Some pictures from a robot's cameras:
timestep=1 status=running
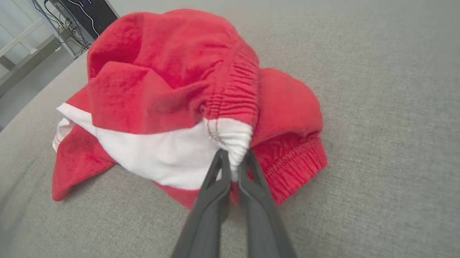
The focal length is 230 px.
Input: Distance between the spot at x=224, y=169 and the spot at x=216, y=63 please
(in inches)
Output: 2.0 inches
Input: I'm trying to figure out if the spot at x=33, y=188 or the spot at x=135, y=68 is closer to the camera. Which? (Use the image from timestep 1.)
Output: The spot at x=135, y=68
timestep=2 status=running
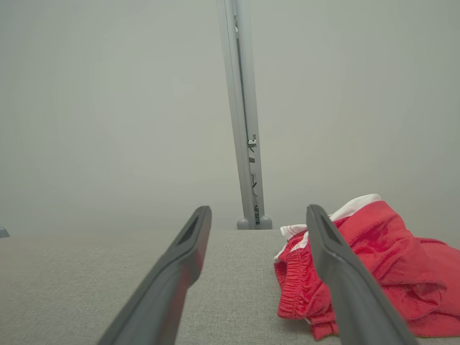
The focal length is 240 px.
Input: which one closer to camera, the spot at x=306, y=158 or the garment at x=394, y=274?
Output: The garment at x=394, y=274
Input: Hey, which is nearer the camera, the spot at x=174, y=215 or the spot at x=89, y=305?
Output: The spot at x=89, y=305
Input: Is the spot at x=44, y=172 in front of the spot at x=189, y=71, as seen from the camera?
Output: No
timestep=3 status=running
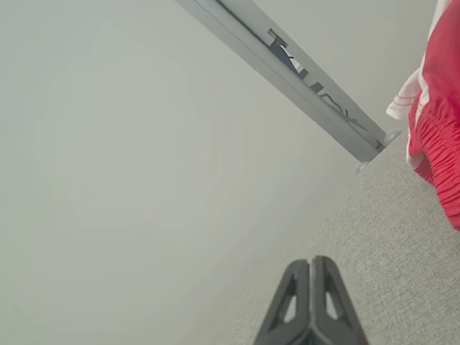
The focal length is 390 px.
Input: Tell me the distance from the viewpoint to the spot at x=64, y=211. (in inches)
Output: 32.6 inches
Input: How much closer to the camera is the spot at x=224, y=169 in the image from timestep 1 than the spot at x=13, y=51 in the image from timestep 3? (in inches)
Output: 24.5 inches
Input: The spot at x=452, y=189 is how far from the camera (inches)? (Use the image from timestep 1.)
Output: 4.3 inches
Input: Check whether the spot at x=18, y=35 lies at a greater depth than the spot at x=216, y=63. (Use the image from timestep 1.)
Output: Yes
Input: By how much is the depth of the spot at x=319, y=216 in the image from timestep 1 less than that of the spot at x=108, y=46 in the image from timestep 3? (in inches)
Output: 22.1 inches
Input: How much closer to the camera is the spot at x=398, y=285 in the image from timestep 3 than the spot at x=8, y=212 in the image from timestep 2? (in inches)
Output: 27.9 inches
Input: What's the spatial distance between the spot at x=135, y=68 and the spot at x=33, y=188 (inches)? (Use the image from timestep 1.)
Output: 9.7 inches
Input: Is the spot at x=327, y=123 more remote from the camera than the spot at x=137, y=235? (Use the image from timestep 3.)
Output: No
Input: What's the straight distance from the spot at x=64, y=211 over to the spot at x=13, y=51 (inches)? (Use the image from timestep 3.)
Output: 11.4 inches
